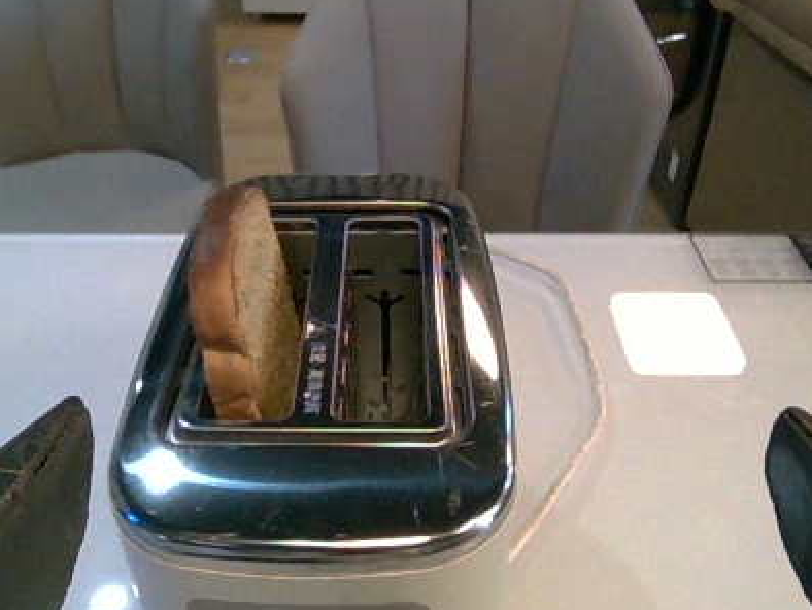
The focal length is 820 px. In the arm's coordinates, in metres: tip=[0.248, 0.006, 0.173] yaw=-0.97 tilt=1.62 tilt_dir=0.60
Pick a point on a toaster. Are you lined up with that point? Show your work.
Toaster: pixel (320, 557)
Going straight down, the gripper lands: below the image
Offset right in the image: about -0.027 m
Offset up in the image: about 0.113 m
Image right, in the arm's axes = (cos(yaw), sin(yaw)) = (cos(-0.97), sin(-0.97)) = (0.565, -0.825)
Image up, in the arm's axes = (-sin(yaw), cos(yaw)) = (0.825, 0.565)
Move = offset right * image right + offset up * image up = -0.027 * (0.565, -0.825) + 0.113 * (0.825, 0.565) = (0.078, 0.086) m
Target = tip + move = (0.248, 0.006) + (0.078, 0.086) = (0.326, 0.092) m
Distance to move = sqrt(0.078^2 + 0.086^2) = 0.116 m
Lined up (within 0.02 m)? 0.116 >= 0.02, so no
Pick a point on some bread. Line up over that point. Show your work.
Bread: pixel (242, 301)
Going straight down, the gripper lands: below the image
Offset right in the image: about -0.060 m
Offset up in the image: about 0.204 m
Image right, in the arm's axes = (cos(yaw), sin(yaw)) = (cos(-0.97), sin(-0.97)) = (0.565, -0.825)
Image up, in the arm's axes = (-sin(yaw), cos(yaw)) = (0.825, 0.565)
Move = offset right * image right + offset up * image up = -0.060 * (0.565, -0.825) + 0.204 * (0.825, 0.565) = (0.134, 0.165) m
Target = tip + move = (0.248, 0.006) + (0.134, 0.165) = (0.382, 0.171) m
Distance to move = sqrt(0.134^2 + 0.165^2) = 0.213 m
Lined up before the move (within 0.02 m)? 0.213 >= 0.02, so no
